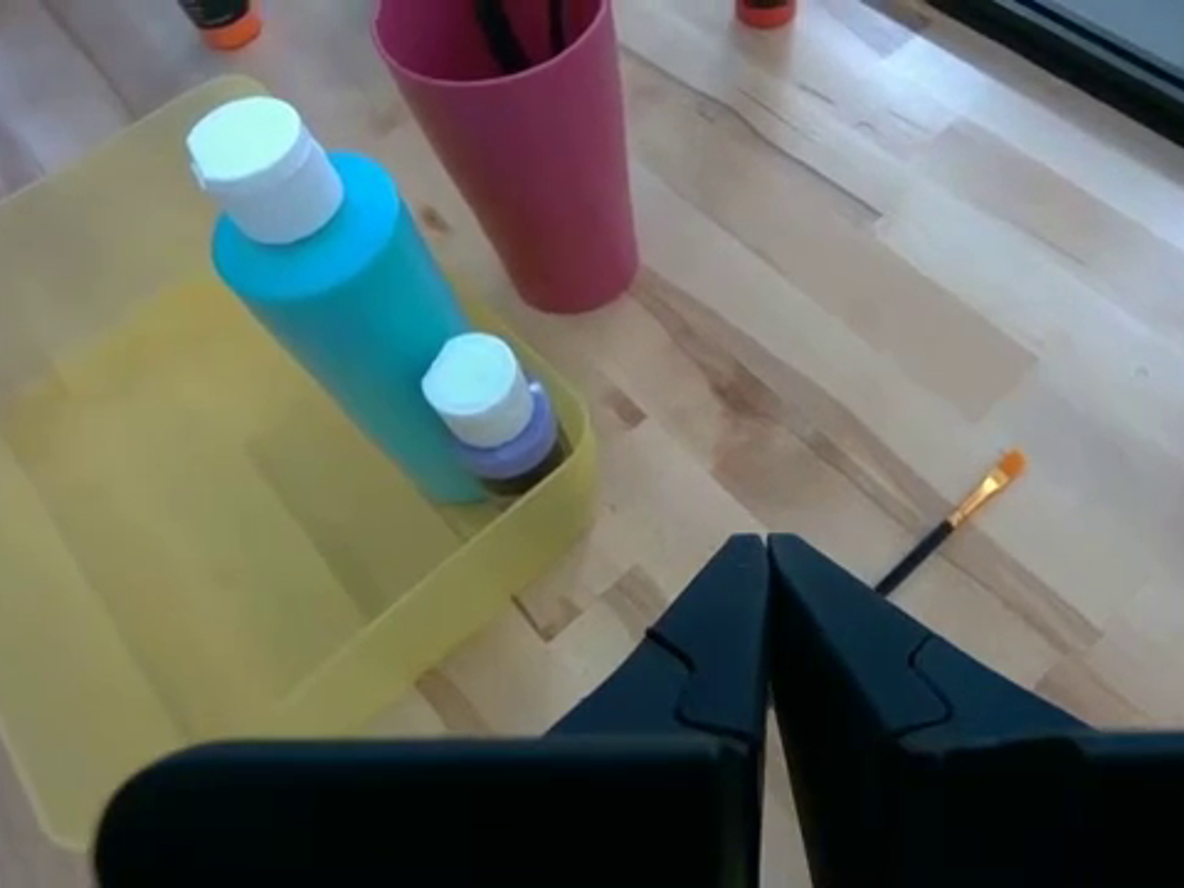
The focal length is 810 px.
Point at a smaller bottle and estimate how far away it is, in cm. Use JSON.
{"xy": [492, 413], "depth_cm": 22.0}
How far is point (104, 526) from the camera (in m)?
0.322
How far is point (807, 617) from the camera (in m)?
0.083
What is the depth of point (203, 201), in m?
0.361
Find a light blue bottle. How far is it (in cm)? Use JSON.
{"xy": [353, 272], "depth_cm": 19.4}
